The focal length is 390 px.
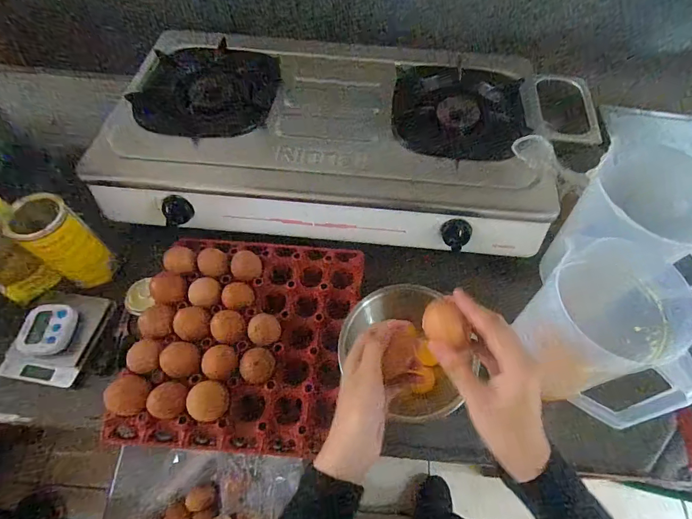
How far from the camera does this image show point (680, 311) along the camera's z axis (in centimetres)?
35.6

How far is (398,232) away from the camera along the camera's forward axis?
1.889 feet

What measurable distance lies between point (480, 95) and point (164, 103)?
518mm

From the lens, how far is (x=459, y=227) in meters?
0.56

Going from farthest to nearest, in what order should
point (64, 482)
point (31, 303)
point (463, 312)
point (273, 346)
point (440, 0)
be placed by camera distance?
point (64, 482) > point (440, 0) > point (31, 303) > point (273, 346) > point (463, 312)

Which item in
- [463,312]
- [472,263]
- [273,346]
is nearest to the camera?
[463,312]

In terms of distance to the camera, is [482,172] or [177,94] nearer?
[482,172]

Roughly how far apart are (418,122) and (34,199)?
0.54 meters

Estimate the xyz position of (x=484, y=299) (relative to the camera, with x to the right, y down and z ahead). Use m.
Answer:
(0.203, 0.059, 0.548)

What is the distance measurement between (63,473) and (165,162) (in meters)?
1.08

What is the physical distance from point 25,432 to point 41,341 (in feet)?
2.76

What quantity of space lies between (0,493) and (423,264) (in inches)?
49.96

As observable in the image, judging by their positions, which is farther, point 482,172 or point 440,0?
point 440,0

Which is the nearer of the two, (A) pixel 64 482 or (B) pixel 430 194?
(B) pixel 430 194

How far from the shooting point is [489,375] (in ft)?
1.04

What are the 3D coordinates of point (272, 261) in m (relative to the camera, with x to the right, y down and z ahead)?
(-0.106, 0.004, 0.582)

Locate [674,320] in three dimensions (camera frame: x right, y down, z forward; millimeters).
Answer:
(328, 61, 362)

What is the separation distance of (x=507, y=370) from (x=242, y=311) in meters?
0.36

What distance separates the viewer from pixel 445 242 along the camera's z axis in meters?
0.56

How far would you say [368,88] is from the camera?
66.2cm

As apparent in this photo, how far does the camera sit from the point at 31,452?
112.7 centimetres

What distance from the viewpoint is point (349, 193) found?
56.9cm

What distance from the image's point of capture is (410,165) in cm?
58.5
